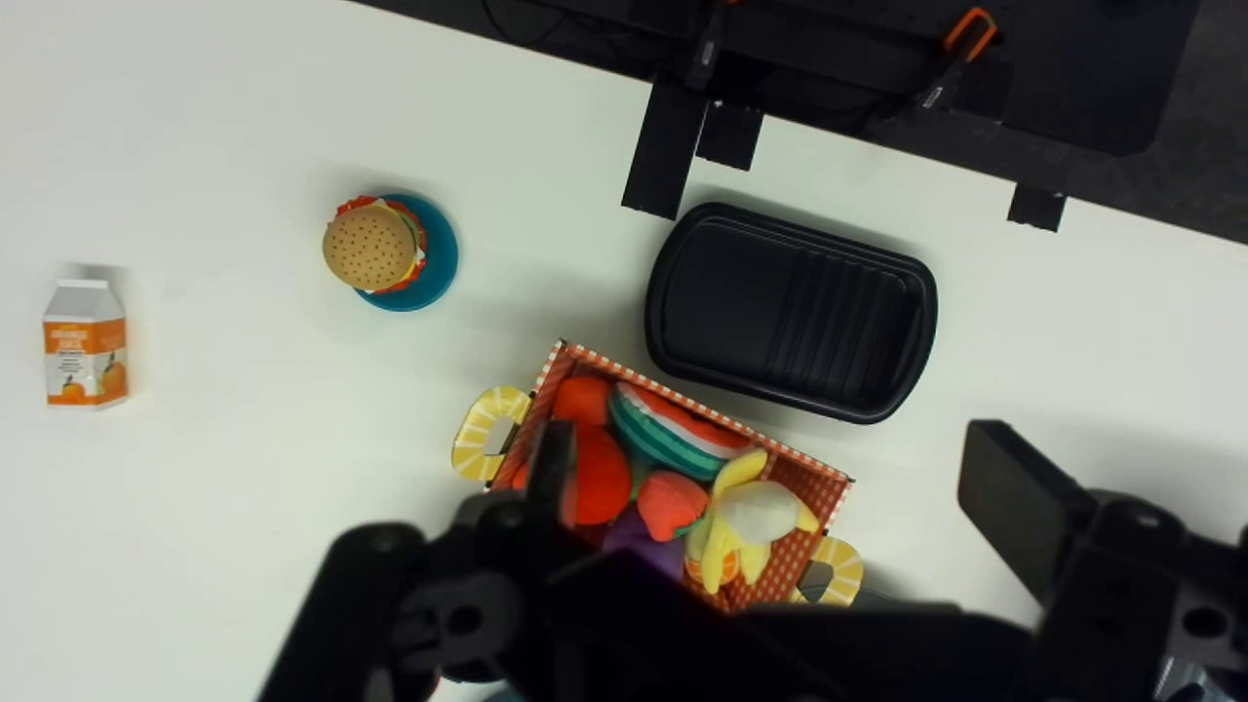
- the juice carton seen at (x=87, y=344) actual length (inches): 4.2
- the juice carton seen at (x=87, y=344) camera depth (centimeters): 57.2
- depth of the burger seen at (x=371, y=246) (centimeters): 55.4
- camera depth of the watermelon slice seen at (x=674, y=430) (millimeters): 561
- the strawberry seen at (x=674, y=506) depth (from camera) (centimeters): 54.6
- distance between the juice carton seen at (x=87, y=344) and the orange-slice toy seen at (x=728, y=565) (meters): 0.550
